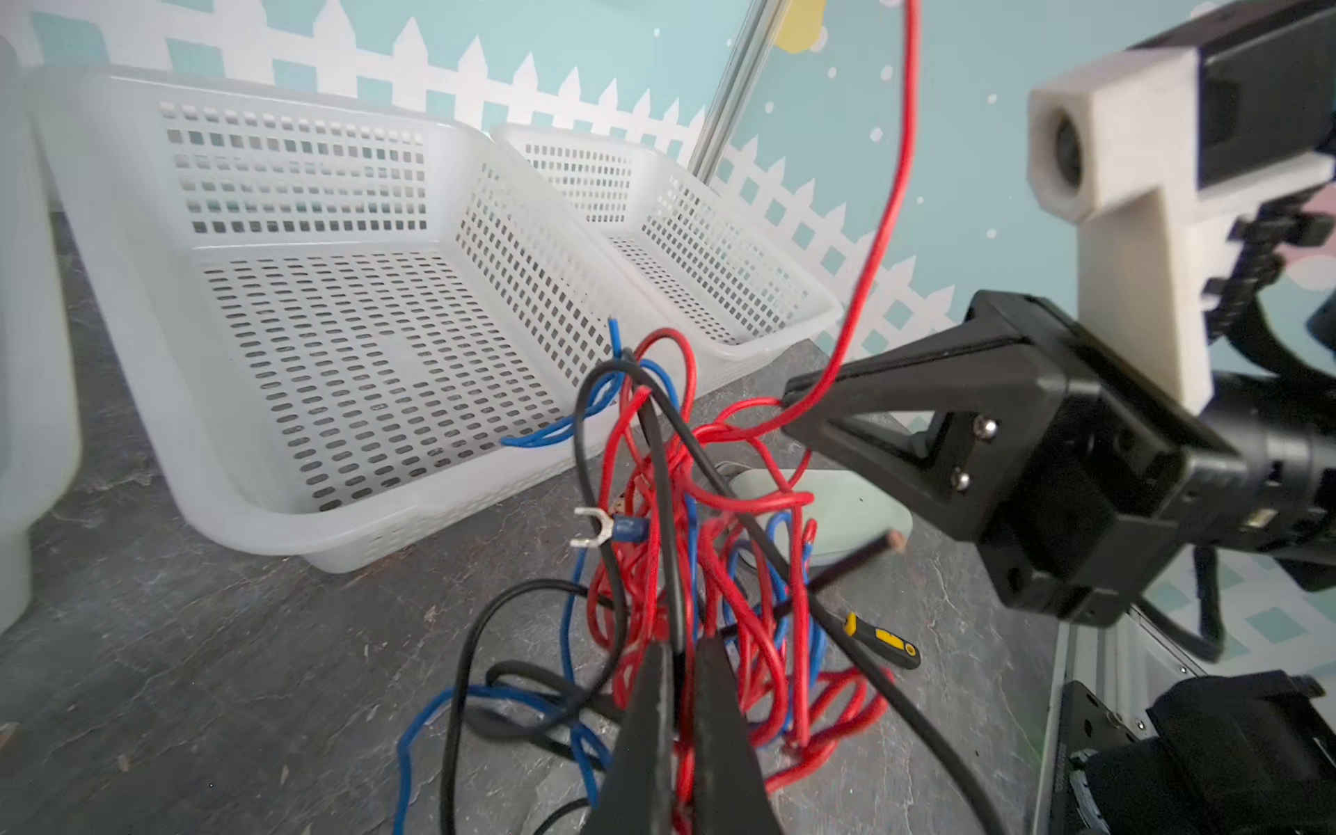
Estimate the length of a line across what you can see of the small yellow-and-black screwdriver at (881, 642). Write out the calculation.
Real size ~ 6.2 cm
Opposite edges: (845, 623), (920, 663)
Size in the image = sqrt((920 - 845)**2 + (663 - 623)**2) = 85 px
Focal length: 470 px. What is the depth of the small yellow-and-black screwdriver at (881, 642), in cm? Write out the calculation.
Depth = focal length * real size / size in the image = 470 * 6.2 / 85 = 34.3 cm
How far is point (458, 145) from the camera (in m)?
0.436
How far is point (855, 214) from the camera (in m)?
0.653
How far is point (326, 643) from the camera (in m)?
0.228
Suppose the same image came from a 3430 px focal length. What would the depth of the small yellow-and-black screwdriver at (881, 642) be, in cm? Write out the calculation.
Depth = focal length * real size / size in the image = 3430 * 6.2 / 85 = 250.2 cm
